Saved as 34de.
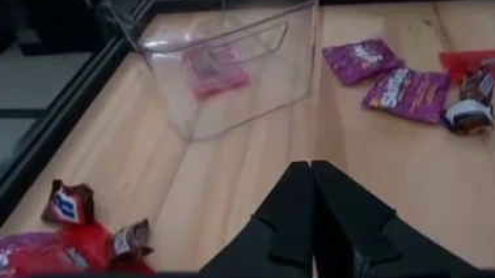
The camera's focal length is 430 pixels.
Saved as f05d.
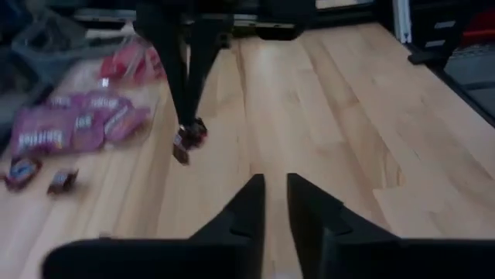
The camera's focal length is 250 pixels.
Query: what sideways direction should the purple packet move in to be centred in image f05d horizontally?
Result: Right.
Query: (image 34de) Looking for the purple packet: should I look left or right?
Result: Right.
